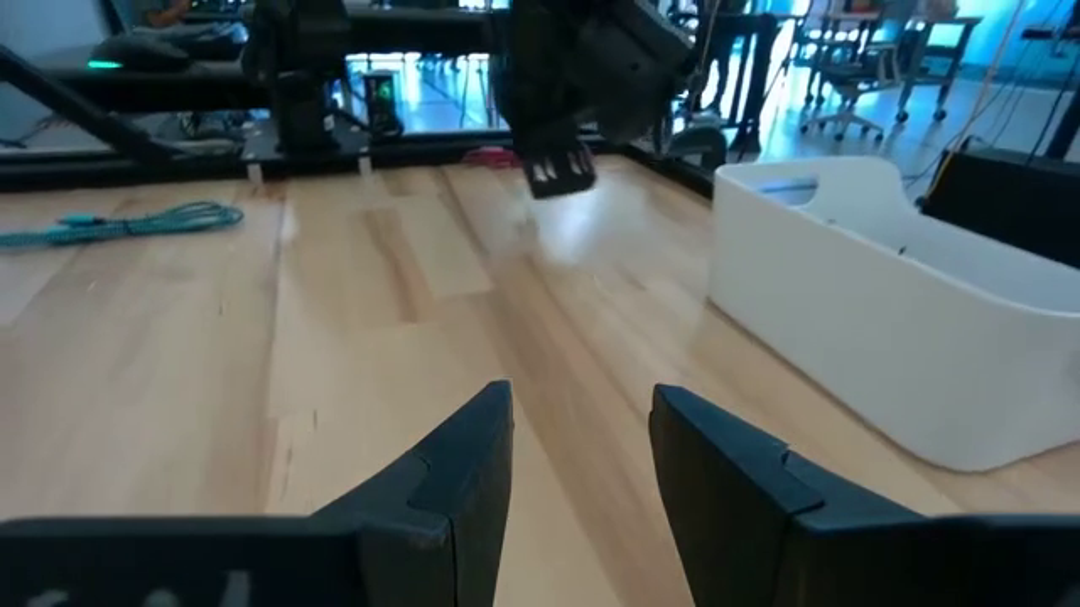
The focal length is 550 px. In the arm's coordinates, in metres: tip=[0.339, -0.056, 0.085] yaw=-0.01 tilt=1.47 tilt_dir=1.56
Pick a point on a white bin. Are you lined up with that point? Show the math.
White bin: at (878, 287)
Going straight down, the gripper lands: below the picture
Offset right in the picture ≈ 0.139 m
Offset up in the picture ≈ 0.124 m
Picture right, in the arm's axes = (cos(yaw), sin(yaw)) = (cos(-0.01), sin(-0.01)) = (1.000, -0.010)
Picture up, in the arm's axes = (-sin(yaw), cos(yaw)) = (0.010, 1.000)
Move = offset right · picture right + offset up · picture up = 0.139 · (1.000, -0.010) + 0.124 · (0.010, 1.000) = (0.140, 0.123) m
New position = tip + move = (0.339, -0.056) + (0.140, 0.123) = (0.479, 0.067) m
Distance to move = √(0.140² + 0.123²) = 0.186 m
Lined up (within 0.02 m)? 0.186 ≥ 0.02, so no
